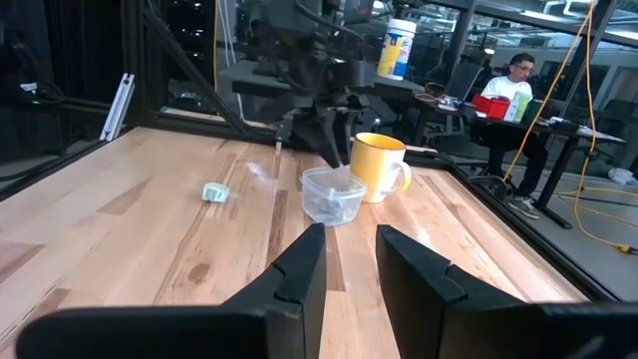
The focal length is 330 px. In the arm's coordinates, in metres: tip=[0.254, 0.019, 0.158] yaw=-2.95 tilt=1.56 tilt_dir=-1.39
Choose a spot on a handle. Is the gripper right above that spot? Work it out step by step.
Handle: at (406, 171)
Going straight down, the gripper lands: below the image
Gap right in the image ≈ 0.137 m
Gap up in the image ≈ 0.386 m
Image right, in the arm's axes = (cos(yaw), sin(yaw)) = (cos(-2.95), sin(-2.95)) = (-0.982, -0.190)
Image up, in the arm's axes = (-sin(yaw), cos(yaw)) = (0.190, -0.982)
Move = gap right × image right + gap up × image up = 0.137 × (-0.982, -0.190) + 0.386 × (0.190, -0.982) = (-0.061, -0.405) m
New position = tip + move = (0.254, 0.019) + (-0.061, -0.405) = (0.193, -0.386) m
Distance to move = √((-0.061)² + (-0.405)²) = 0.410 m
Lined up (within 0.02 m)? 0.410 ≥ 0.02, so no
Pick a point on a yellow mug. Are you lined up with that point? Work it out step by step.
Yellow mug: at (377, 164)
Going straight down, the gripper lands: below the image
Gap right in the image ≈ 0.091 m
Gap up in the image ≈ 0.389 m
Image right, in the arm's axes = (cos(yaw), sin(yaw)) = (cos(-2.95), sin(-2.95)) = (-0.982, -0.190)
Image up, in the arm's axes = (-sin(yaw), cos(yaw)) = (0.190, -0.982)
Move = gap right × image right + gap up × image up = 0.091 × (-0.982, -0.190) + 0.389 × (0.190, -0.982) = (-0.015, -0.399) m
New position = tip + move = (0.254, 0.019) + (-0.015, -0.399) = (0.239, -0.380) m
Distance to move = √((-0.015)² + (-0.399)²) = 0.399 m
Lined up (within 0.02 m)? 0.399 ≥ 0.02, so no
